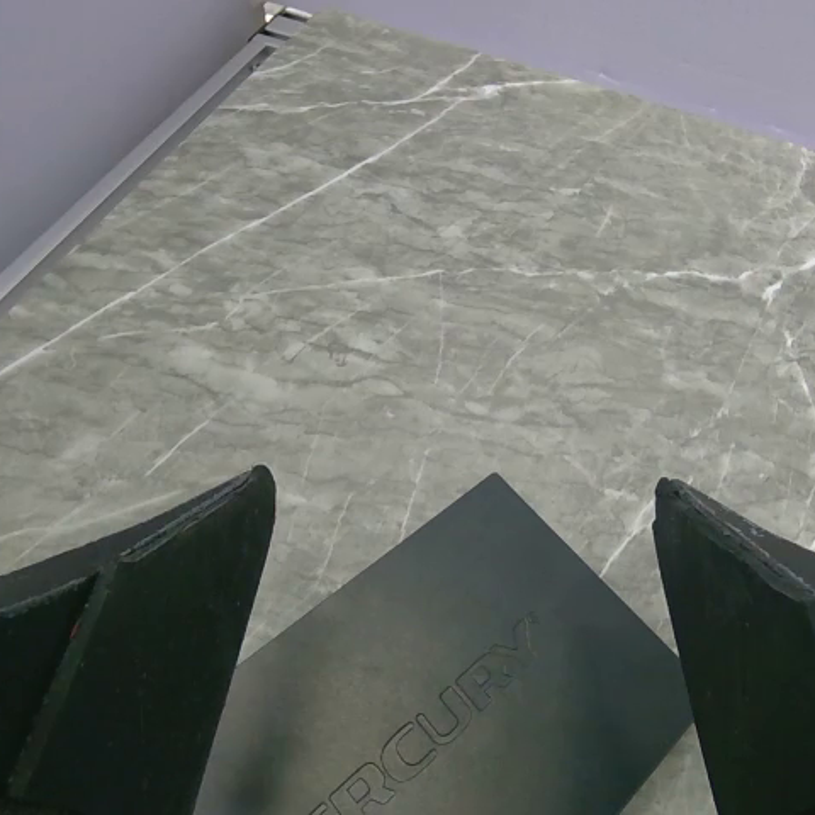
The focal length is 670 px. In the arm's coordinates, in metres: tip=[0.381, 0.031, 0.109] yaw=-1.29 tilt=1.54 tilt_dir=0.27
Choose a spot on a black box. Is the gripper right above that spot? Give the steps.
Black box: at (457, 678)
Spot straight below the gripper: (435, 605)
Offset right in the picture ≈ 0.008 m
Offset up in the picture ≈ -0.021 m
Picture right, in the arm's axes = (cos(yaw), sin(yaw)) = (cos(-1.29), sin(-1.29)) = (0.277, -0.961)
Picture up, in the arm's axes = (-sin(yaw), cos(yaw)) = (0.961, 0.277)
Move = offset right × picture right + offset up × picture up = 0.008 × (0.277, -0.961) + (-0.021) × (0.961, 0.277) = (-0.018, -0.014) m
Target = tip + move = (0.381, 0.031) + (-0.018, -0.014) = (0.363, 0.017) m
Distance to move = √((-0.018)² + (-0.014)²) = 0.023 m
Lined up (within 0.02 m)? 0.023 ≥ 0.02, so no
